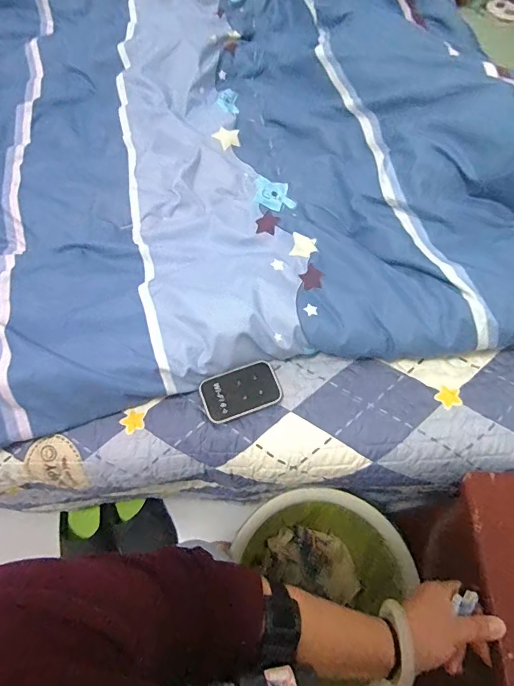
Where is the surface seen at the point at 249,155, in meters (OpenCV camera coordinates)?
(-0.013, -0.323, 0.718)

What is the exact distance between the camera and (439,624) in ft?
1.377

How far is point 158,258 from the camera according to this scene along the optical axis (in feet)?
1.982

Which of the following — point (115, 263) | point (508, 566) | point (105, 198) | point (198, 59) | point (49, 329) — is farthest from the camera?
point (198, 59)

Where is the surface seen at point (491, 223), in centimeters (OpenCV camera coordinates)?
(30.4, -15.4, 54.3)

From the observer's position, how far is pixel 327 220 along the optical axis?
0.611 meters

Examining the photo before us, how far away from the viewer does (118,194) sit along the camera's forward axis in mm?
656

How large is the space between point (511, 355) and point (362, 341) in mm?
220

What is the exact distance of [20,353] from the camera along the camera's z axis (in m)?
0.481

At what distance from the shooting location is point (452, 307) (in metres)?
0.516

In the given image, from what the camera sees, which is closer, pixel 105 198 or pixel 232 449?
pixel 232 449

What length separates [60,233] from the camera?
24.34 inches

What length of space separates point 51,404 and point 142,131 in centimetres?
48.8

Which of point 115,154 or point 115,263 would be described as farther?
point 115,154

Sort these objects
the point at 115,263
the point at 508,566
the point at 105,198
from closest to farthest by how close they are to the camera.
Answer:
the point at 508,566
the point at 115,263
the point at 105,198

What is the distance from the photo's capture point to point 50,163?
2.241ft

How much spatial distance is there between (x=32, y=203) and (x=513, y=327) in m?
0.695

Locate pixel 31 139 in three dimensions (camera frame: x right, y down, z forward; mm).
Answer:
(-384, -346, 707)

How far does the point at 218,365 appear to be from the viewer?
0.525 metres

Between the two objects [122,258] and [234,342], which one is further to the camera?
[122,258]

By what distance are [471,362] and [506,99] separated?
32.1 cm

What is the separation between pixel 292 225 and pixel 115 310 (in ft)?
0.894

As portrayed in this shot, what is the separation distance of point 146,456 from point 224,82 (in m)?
0.699
